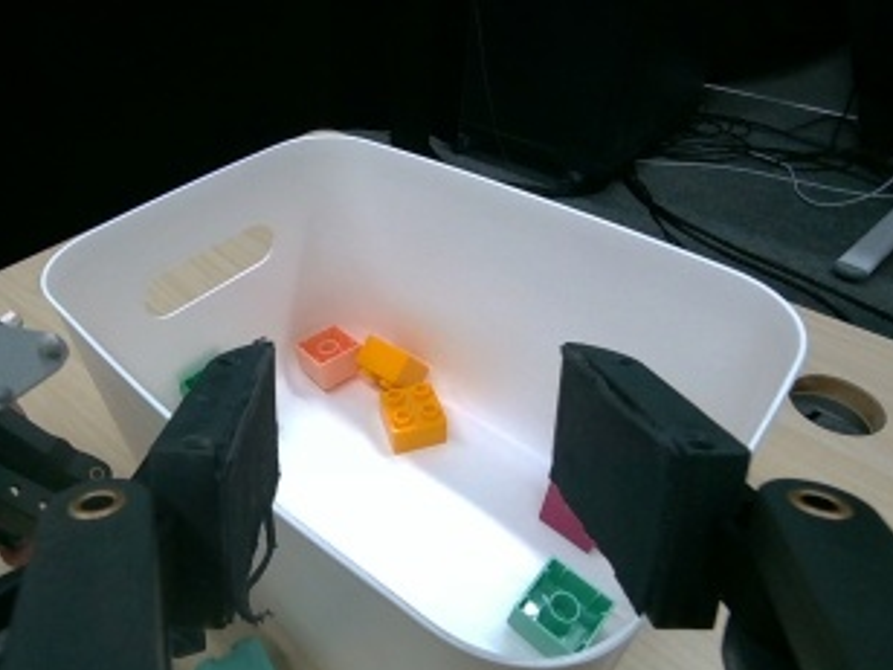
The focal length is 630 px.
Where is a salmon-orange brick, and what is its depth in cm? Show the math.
Pixel: (331, 355)
Edge pixels: (304, 372), (357, 342)
Size in the image = sqrt((357 - 304)^2 + (372 - 342)^2) = 61 px
Real size ≈ 3.8 cm
Distance = focal length * real size / size in the image = 630 * 3.8 / 61 = 39.2 cm
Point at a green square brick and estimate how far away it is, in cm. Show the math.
Pixel: (561, 607)
Edge pixels: (536, 647), (584, 582)
Size in the image = sqrt((584 - 536)^2 + (647 - 582)^2) = 81 px
Real size ≈ 3.5 cm
Distance = focal length * real size / size in the image = 630 * 3.5 / 81 = 27.2 cm
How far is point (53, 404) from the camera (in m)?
0.41
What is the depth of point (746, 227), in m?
1.64
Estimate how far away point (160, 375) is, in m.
0.34
